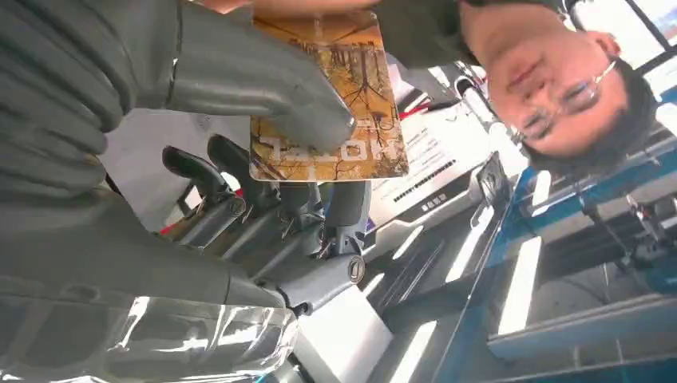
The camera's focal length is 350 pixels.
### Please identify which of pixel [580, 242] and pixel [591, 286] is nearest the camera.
Pixel [591, 286]

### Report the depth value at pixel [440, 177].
Approximately 677 cm

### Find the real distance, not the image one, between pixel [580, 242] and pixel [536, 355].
Approximately 132 cm

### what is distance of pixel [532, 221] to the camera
Approximately 397 cm

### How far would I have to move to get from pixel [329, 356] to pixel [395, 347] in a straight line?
Approximately 77 cm

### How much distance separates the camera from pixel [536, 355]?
Approximately 236 cm

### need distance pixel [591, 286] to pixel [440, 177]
Approximately 425 cm

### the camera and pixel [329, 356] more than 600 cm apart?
No

